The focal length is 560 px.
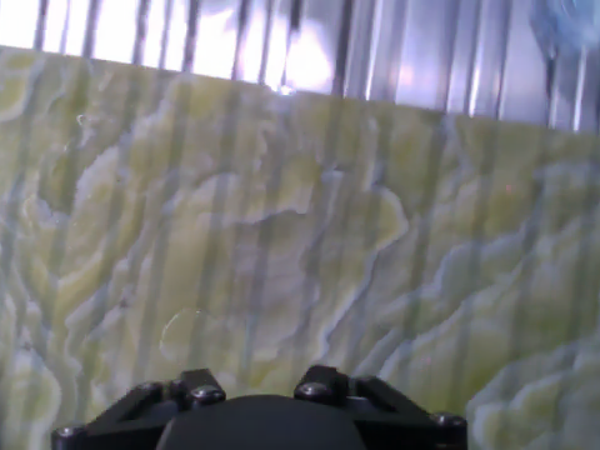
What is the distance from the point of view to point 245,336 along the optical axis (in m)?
0.435

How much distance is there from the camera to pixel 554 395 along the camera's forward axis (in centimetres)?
43.8

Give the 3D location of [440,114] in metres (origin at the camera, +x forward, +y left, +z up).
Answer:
(0.443, -0.109, 0.086)

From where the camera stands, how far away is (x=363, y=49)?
0.444 metres

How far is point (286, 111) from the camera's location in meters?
0.441

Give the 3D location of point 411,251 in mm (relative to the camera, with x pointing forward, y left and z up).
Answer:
(439, -86, -21)

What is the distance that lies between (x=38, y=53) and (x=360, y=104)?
0.259m

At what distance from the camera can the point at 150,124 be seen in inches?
17.27

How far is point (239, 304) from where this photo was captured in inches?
17.16

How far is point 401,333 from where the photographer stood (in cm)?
43.7

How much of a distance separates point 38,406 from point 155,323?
0.111m

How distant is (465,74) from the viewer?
0.445 metres

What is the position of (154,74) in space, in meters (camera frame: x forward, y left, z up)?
(0.440, 0.115, 0.119)

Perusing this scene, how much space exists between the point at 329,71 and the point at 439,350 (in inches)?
9.08

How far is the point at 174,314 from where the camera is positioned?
0.435m

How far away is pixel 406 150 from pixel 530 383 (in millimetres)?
198

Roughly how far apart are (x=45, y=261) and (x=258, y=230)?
168mm

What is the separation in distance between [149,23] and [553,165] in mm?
332
